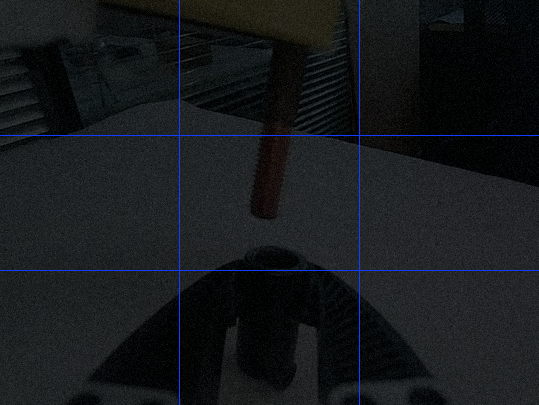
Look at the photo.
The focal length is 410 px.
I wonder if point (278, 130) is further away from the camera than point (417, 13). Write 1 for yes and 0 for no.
0

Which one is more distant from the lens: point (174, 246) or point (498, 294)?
Point (174, 246), by depth.

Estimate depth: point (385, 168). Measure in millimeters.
465 millimeters or so.

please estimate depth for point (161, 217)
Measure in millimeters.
It's about 411 millimeters away.

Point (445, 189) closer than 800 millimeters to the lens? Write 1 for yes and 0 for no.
1

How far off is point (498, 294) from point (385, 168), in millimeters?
Estimated: 212 millimeters.

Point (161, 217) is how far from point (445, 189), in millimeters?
Best guess: 285 millimeters.

